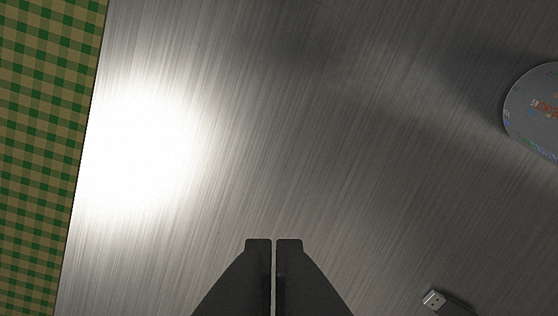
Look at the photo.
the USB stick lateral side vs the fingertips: right
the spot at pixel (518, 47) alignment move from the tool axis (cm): 14 right, then 4 up
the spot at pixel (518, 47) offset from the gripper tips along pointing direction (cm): 15
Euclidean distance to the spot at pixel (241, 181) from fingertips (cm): 17
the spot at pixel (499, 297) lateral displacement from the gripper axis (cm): 17 right
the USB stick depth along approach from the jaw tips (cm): 15
